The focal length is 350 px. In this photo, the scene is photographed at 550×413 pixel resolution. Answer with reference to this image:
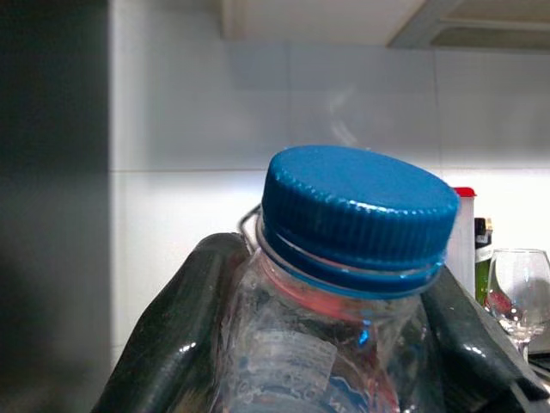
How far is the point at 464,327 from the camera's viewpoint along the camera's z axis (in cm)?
6.3

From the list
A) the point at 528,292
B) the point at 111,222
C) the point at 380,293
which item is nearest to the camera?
the point at 380,293

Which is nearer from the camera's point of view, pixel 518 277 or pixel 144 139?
pixel 518 277

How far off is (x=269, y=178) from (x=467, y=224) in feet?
1.363

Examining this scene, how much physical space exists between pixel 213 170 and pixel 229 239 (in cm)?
51.9

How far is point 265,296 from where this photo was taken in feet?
0.229

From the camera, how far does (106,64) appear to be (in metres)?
0.570

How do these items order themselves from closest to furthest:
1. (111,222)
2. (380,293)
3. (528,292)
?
1. (380,293)
2. (528,292)
3. (111,222)

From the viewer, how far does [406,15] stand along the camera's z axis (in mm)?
544

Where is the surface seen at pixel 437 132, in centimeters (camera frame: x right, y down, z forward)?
(30.6, -14.7, 66.3)

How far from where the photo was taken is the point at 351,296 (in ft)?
0.200

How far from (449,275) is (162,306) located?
0.058 meters

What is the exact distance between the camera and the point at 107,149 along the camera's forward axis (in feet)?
1.864

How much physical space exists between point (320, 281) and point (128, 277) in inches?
22.13

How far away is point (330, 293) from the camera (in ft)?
0.204

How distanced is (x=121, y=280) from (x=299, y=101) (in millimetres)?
424

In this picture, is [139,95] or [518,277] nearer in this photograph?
[518,277]

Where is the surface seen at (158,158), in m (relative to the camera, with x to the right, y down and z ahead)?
(-0.199, -0.083, 0.578)

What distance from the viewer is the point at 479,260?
55.1cm

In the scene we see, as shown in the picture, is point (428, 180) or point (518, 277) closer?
point (428, 180)

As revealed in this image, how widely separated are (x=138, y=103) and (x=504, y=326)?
25.20 inches

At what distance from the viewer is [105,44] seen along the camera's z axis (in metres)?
0.583

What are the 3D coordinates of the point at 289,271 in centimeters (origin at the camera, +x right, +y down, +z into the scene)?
(0.2, 1.2, 6.4)
